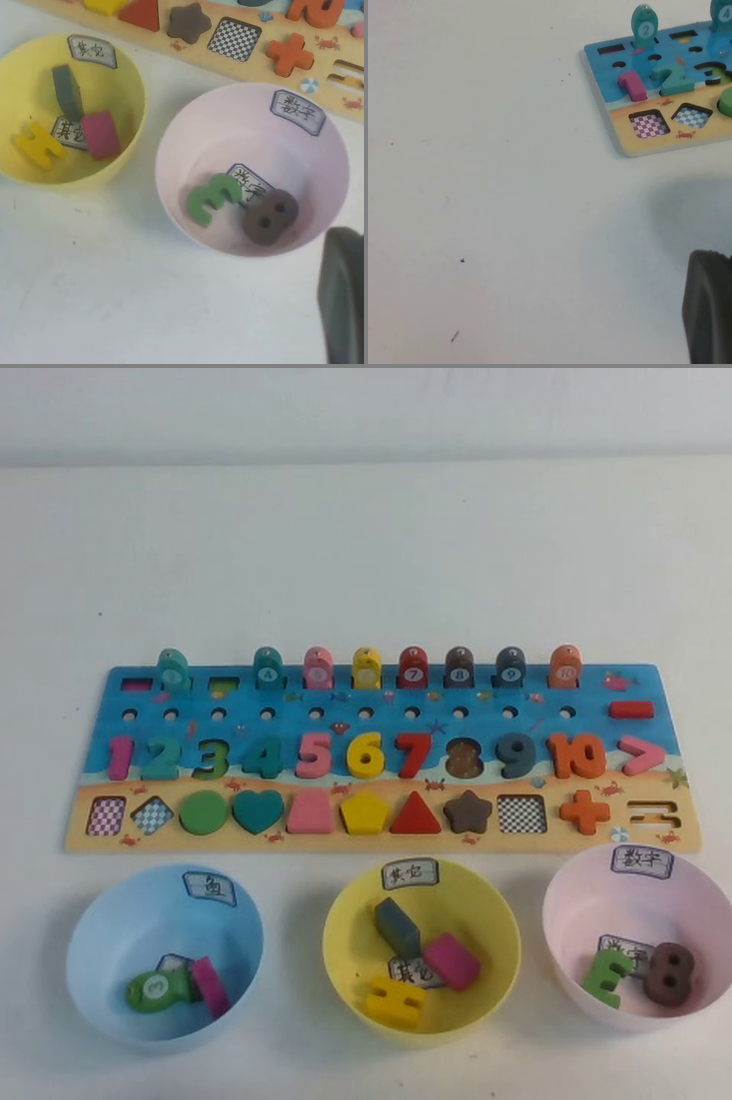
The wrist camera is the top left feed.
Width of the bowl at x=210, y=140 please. 11.9 centimeters
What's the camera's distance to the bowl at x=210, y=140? 36.5 centimeters
